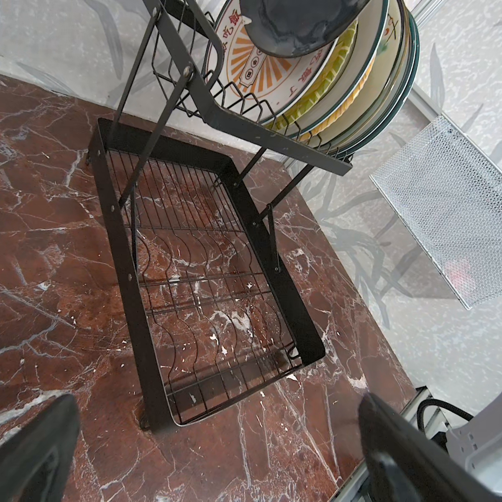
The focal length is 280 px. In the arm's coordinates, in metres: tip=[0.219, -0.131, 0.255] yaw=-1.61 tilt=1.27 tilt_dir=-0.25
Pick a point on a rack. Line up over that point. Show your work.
Rack: pixel (257, 126)
Going straight down, the gripper lands at: (63, 478)
Gap right in the image ~ 0.040 m
Gap up in the image ~ 0.226 m
Image right, in the arm's axes = (cos(yaw), sin(yaw)) = (cos(-1.61), sin(-1.61)) = (-0.039, -0.999)
Image up, in the arm's axes = (-sin(yaw), cos(yaw)) = (0.999, -0.039)
Move = gap right * image right + gap up * image up = 0.040 * (-0.039, -0.999) + 0.226 * (0.999, -0.039) = (0.224, -0.049) m
Goal = tip + move = (0.219, -0.131) + (0.224, -0.049) = (0.443, -0.180) m
Length of the move = sqrt(0.224**2 + (-0.049)**2) = 0.229 m
Lined up already (within 0.02 m)? 0.229 >= 0.02, so no
